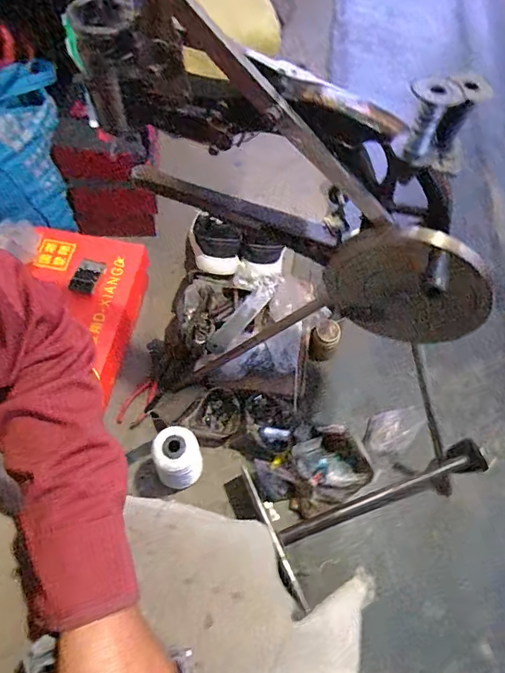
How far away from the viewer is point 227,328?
78.2 centimetres

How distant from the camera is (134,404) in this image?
2.661 ft

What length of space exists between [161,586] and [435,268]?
350mm

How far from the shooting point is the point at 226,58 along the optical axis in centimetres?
38.5

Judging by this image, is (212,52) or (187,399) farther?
(187,399)

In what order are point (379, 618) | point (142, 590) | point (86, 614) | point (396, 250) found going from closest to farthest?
point (86, 614) < point (142, 590) < point (396, 250) < point (379, 618)

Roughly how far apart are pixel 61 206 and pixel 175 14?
579 millimetres

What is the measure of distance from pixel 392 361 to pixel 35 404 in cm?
69.6

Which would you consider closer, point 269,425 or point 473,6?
point 269,425

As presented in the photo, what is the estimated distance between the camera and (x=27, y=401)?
12.07 inches

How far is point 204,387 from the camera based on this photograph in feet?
2.565

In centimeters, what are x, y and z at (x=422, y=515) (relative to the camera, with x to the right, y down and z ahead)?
(29.6, 31.1, 78.6)

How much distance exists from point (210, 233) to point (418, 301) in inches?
18.43

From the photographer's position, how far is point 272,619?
1.153ft

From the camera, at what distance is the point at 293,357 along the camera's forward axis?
791 millimetres

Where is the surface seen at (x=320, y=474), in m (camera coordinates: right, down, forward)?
(0.116, 0.233, 0.766)

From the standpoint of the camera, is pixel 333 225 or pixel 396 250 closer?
pixel 396 250

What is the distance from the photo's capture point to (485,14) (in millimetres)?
1353

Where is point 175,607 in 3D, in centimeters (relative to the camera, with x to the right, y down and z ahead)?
(-5.8, 20.4, 34.1)

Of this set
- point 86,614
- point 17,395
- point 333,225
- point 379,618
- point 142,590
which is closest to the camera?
point 86,614

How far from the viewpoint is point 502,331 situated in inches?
36.08

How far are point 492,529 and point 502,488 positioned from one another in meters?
0.075

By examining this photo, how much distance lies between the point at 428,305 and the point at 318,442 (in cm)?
36.8
